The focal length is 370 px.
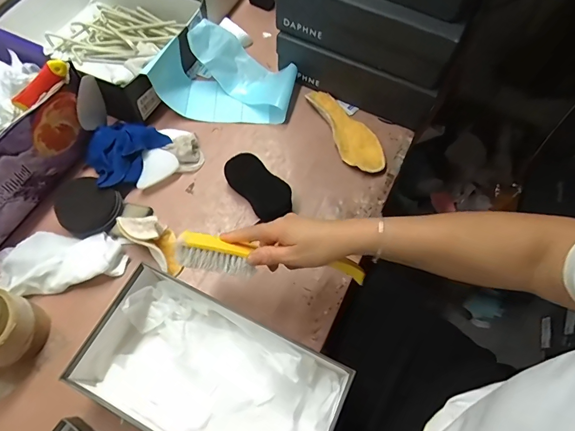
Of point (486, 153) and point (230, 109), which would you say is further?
point (486, 153)

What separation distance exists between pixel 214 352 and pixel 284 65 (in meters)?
0.52

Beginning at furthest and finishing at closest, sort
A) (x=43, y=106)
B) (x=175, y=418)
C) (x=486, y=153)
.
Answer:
(x=486, y=153) > (x=43, y=106) > (x=175, y=418)

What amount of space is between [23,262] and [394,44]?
2.068 feet

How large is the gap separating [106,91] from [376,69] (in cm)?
44.9

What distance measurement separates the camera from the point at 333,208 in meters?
0.60

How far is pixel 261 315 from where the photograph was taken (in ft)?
1.76

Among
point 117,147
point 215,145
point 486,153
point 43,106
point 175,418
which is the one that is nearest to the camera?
point 175,418

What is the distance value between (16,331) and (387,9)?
2.204ft

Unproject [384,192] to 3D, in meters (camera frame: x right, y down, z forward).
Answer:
(0.164, -0.039, 0.625)

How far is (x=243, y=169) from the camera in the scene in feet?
1.96

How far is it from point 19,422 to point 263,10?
82.3cm

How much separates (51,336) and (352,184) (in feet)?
1.64

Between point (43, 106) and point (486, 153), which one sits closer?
point (43, 106)

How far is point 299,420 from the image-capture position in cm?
45.2

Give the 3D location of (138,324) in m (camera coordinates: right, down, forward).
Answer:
(-0.203, 0.149, 0.501)

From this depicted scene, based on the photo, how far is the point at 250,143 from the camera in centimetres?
65.8

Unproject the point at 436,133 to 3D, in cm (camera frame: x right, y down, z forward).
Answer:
(35.1, -19.3, 86.6)

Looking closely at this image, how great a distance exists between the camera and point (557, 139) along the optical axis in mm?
1005

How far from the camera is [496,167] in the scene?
110.8cm

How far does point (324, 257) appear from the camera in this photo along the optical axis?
1.356 ft

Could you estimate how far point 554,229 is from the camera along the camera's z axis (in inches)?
14.39

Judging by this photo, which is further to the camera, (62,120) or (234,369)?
(62,120)
